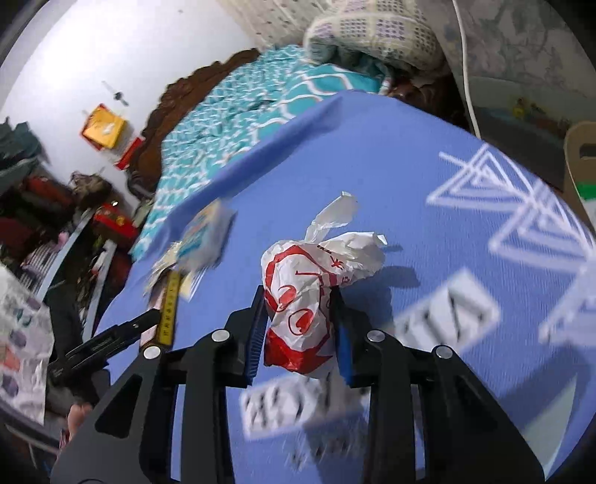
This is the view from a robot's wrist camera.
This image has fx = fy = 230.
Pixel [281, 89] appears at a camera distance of 32.0 inches.
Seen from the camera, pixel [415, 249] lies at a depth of 5.4 inches.
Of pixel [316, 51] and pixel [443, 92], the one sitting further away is pixel [316, 51].
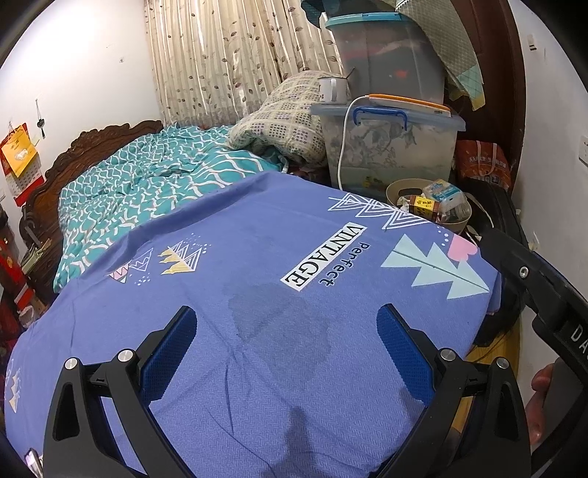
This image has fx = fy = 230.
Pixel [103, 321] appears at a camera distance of 11.5 inches.
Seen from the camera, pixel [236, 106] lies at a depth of 58.8 inches.
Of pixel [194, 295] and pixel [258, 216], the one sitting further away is pixel [258, 216].
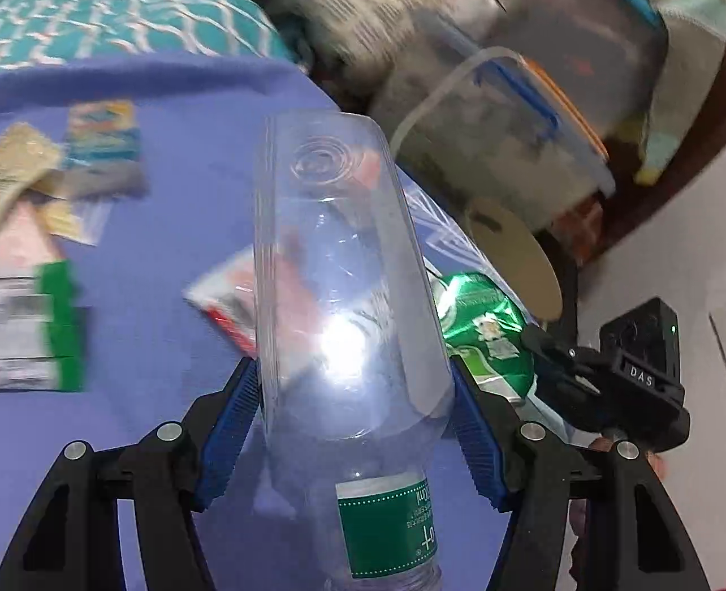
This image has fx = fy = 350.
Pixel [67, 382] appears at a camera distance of 5.2 inches.
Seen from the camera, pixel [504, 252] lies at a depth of 23.2 inches.
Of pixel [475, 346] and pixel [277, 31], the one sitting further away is pixel [277, 31].
